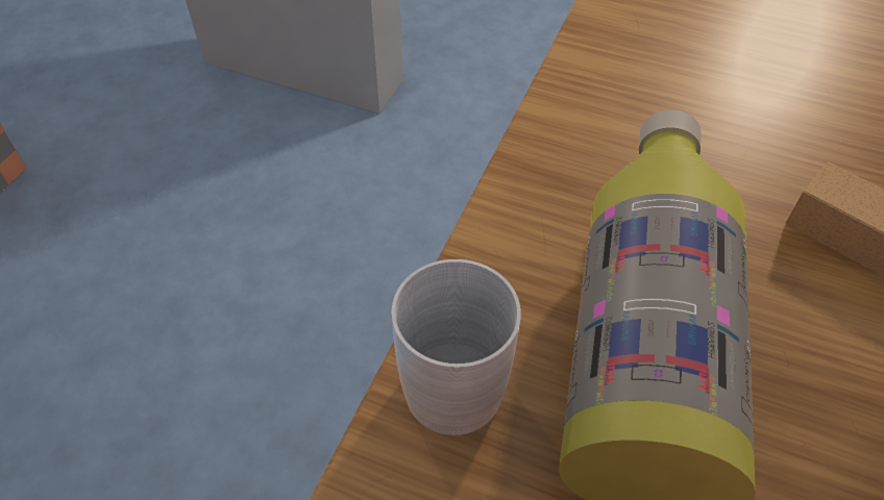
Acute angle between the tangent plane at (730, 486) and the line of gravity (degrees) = 0
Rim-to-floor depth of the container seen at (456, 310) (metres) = 0.06
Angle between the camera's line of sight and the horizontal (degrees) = 52
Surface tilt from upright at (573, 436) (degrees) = 22
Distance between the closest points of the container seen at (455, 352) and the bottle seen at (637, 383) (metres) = 0.02
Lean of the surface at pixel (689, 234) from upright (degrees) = 84
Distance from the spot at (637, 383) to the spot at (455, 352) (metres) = 0.10
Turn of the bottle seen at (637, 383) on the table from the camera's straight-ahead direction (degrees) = 12
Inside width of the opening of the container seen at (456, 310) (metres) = 0.05
